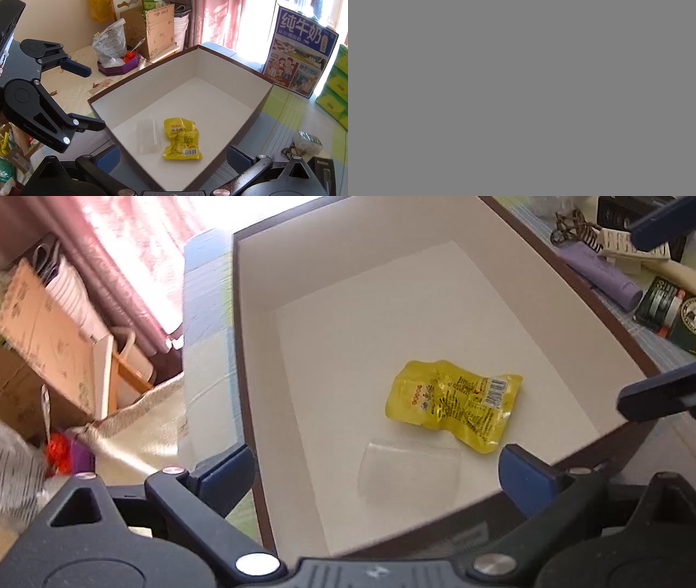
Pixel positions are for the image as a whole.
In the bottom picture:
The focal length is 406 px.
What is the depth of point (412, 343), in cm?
40.0
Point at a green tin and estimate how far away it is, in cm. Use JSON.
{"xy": [682, 319], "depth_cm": 33.9}
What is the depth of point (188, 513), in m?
0.073
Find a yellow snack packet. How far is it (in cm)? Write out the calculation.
Location: (453, 405)
Opposite edges: (394, 378), (509, 418)
Span in the image = √((509 − 394)² + (418 − 378)²) = 122 px
Real span ≈ 10.4 cm
Distance from the camera = focal length × real span / span in the image = 406 × 10.4 / 122 = 34.6 cm
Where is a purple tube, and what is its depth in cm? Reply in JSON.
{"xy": [600, 271], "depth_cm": 38.2}
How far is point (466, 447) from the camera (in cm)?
31.8
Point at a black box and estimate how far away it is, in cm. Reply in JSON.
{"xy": [630, 202], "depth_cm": 40.5}
